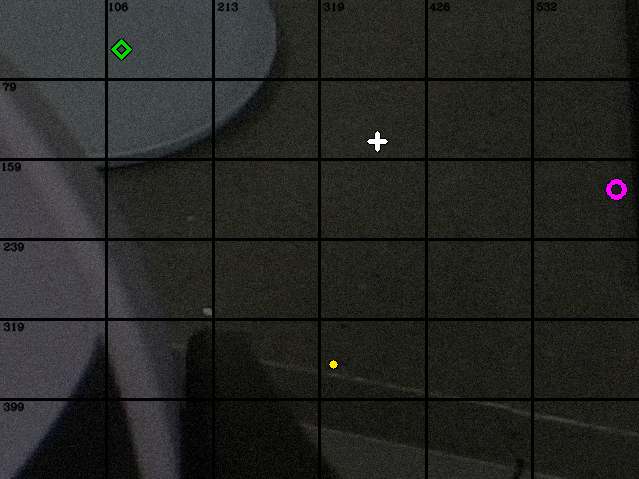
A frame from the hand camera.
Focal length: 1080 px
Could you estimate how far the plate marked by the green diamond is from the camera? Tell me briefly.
I'd say 71.3 centimetres.
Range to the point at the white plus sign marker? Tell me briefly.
I'd estimate 67.1 centimetres.
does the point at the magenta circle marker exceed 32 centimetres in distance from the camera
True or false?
true
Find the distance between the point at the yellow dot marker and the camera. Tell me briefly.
Maybe 56.4 centimetres.
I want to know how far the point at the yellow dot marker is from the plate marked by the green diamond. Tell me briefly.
That's roughly 27.8 centimetres.
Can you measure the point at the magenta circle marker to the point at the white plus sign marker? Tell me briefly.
The distance is about 13.7 centimetres.
